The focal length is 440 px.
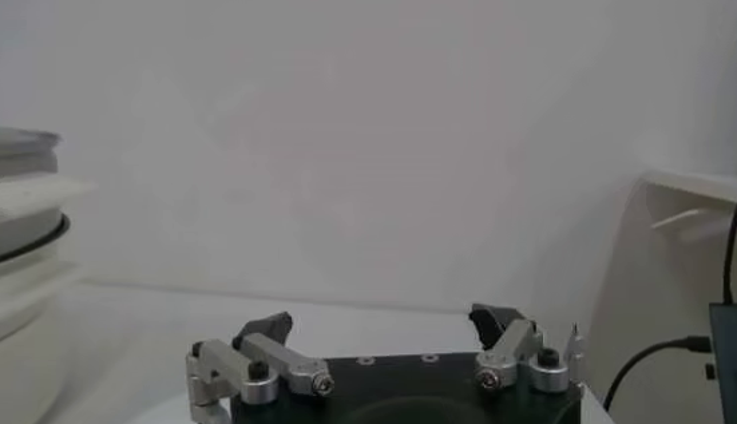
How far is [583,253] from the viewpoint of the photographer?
0.586 meters

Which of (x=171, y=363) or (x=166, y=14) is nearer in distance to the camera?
(x=171, y=363)

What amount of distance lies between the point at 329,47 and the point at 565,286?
0.441 meters

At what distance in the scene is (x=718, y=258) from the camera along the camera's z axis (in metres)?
0.480

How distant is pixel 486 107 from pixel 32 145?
0.465 m

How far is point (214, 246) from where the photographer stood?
0.614m

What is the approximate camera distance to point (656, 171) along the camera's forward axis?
1.777 feet

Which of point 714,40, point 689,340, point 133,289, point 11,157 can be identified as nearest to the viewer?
point 11,157

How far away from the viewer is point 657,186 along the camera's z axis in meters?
0.540

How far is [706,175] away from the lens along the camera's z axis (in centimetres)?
49.7

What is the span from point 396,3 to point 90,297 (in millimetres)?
551

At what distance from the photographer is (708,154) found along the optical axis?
54.9cm

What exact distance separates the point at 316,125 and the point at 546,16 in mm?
305

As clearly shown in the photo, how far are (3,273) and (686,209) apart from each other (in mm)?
647

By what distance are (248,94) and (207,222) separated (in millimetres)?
184

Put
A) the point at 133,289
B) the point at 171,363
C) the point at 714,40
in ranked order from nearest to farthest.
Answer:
the point at 171,363, the point at 714,40, the point at 133,289

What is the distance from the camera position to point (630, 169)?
55.8cm

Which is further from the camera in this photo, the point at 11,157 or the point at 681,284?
the point at 681,284

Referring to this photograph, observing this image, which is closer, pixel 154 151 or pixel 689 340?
pixel 689 340

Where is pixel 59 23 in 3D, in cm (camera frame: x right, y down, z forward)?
(-39.7, -24.2, 55.4)

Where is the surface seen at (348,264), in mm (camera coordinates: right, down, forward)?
(-28, 72, 610)

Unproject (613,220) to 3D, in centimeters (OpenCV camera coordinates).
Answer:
(31.6, 1.0, 57.3)

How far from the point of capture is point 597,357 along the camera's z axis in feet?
1.984
